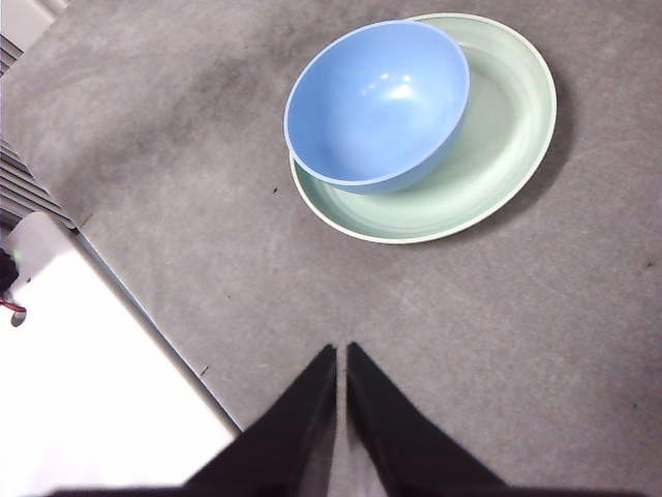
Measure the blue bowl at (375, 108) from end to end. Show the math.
Real size ≈ 13.4 cm
Endpoints: (344, 189), (408, 21)
Size in pixels = √((408 - 344)² + (189 - 21)²) = 180 px
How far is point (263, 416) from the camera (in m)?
0.085
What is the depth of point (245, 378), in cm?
34.6
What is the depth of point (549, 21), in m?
0.373
